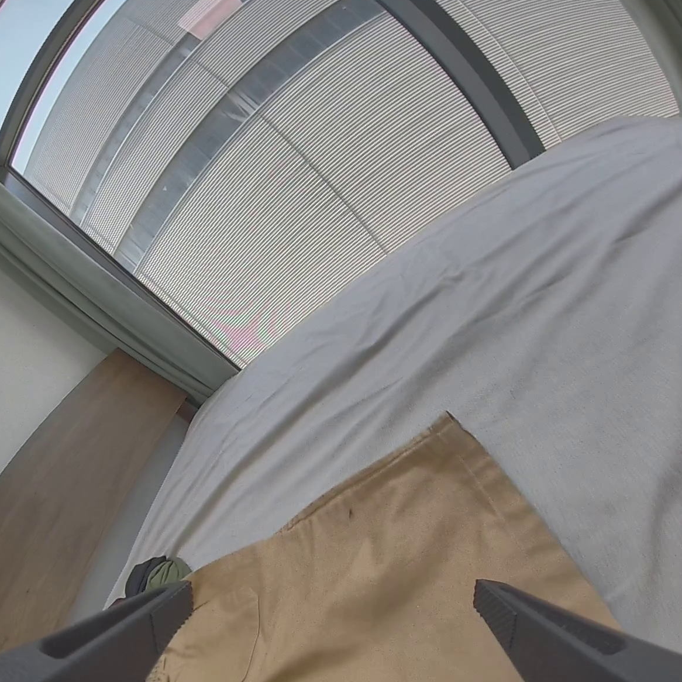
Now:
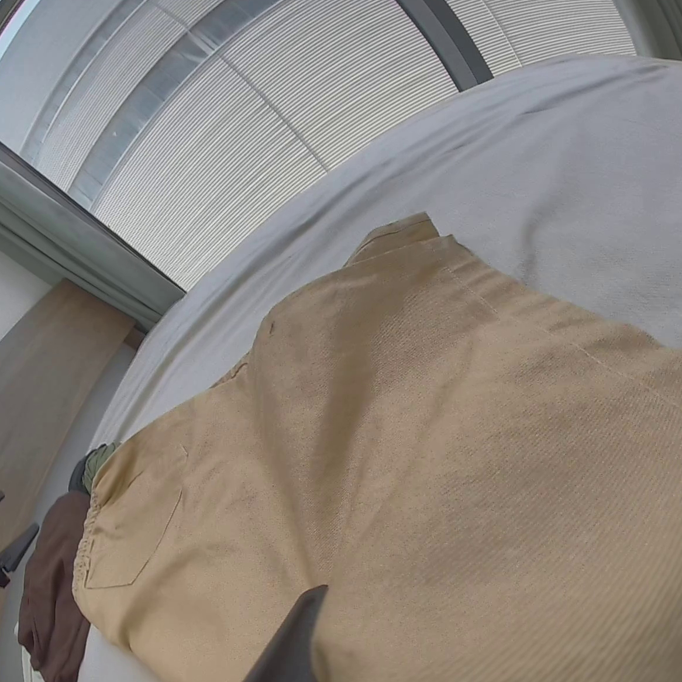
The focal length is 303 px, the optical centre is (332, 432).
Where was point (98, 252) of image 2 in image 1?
[150, 327]
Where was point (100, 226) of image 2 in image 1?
[152, 299]
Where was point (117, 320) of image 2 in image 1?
[169, 393]
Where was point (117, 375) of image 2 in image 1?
[168, 449]
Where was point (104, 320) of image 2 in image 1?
[156, 393]
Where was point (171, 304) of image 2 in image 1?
[222, 382]
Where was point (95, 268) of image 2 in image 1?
[148, 342]
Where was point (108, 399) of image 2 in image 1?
[159, 475]
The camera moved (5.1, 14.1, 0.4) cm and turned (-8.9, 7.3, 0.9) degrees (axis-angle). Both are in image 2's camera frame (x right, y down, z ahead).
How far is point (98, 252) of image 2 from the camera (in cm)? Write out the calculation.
In image 1: (150, 327)
Lens distortion: too large to triangulate
Depth by eye ≈ 89.0 cm
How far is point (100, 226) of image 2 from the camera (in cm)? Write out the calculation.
In image 1: (152, 299)
Lens distortion: too large to triangulate
Depth by eye ≈ 87.9 cm
